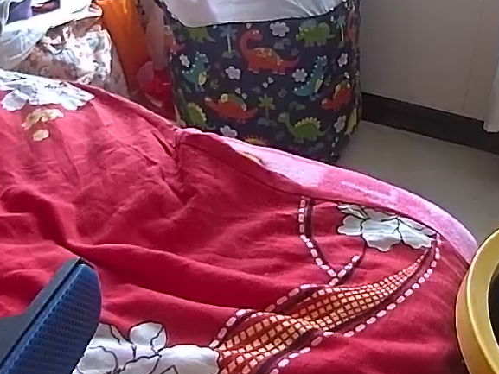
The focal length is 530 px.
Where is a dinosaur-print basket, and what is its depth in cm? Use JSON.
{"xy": [279, 83], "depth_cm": 126.5}
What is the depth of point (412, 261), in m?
0.375
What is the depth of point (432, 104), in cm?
162.0
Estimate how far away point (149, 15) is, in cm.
171.9
